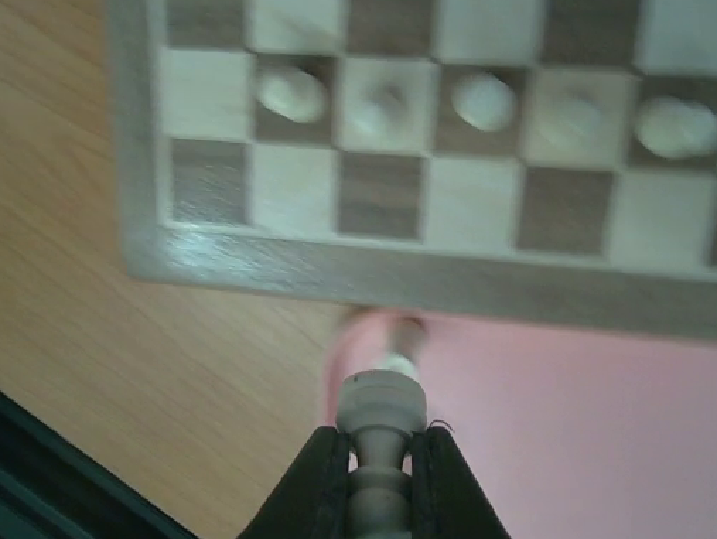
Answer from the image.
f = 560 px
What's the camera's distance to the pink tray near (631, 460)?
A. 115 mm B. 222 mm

B

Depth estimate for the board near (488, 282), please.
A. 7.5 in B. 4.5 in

A

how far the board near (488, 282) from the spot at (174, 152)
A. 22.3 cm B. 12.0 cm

B

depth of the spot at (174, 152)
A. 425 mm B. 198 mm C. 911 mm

B

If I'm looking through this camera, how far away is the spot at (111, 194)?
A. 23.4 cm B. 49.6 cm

A

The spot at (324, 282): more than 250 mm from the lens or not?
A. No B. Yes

A

